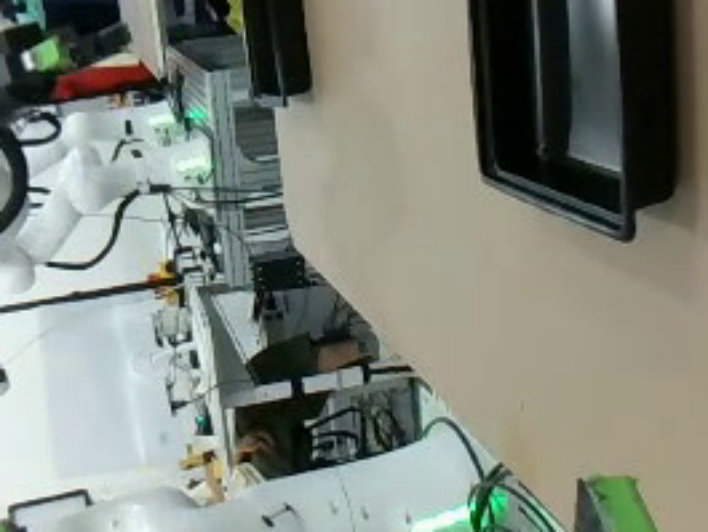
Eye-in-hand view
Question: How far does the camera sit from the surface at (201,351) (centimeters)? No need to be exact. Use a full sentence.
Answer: The z-distance from the camera to the surface at (201,351) is 267cm.

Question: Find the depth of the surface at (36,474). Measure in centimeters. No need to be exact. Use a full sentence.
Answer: The distance between the lens and the surface at (36,474) is 287cm.

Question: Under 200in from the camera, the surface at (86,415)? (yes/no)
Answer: yes

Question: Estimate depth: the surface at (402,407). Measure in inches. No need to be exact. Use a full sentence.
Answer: Relative to the camera, the surface at (402,407) sits at a depth of 129in.

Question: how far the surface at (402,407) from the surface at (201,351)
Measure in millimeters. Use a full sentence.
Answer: The surface at (402,407) and the surface at (201,351) are 886mm apart.

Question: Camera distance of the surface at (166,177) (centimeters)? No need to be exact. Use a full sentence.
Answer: The depth of the surface at (166,177) is 263cm.

